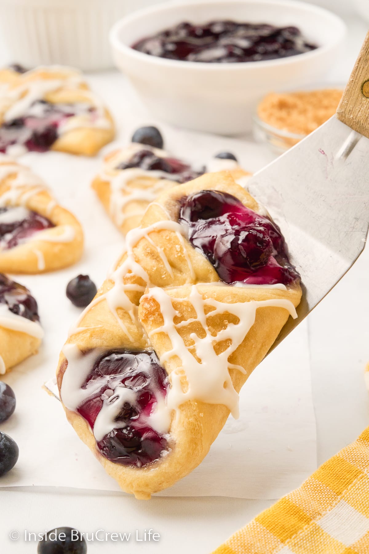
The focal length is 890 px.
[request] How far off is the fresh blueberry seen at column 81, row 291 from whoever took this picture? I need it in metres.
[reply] 0.389 m
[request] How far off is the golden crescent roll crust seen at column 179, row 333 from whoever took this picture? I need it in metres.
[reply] 0.310 m
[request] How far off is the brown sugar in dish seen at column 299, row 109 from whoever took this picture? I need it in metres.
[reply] 0.476 m
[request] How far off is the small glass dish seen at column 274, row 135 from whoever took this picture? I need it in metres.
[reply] 0.461 m
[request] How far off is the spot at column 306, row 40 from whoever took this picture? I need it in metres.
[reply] 0.520 m
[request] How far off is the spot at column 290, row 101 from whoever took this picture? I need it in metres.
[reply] 0.479 m
